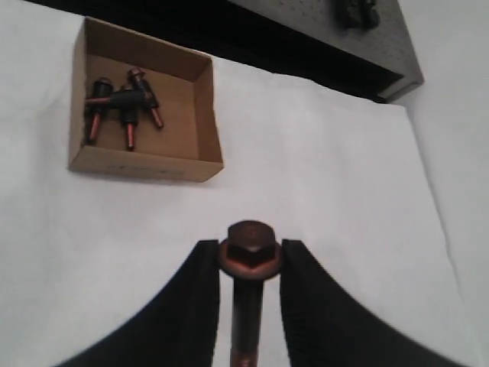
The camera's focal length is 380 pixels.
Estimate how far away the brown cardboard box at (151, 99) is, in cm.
41.3
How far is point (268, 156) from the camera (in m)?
0.525
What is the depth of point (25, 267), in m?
0.314
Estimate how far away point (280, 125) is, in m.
0.563
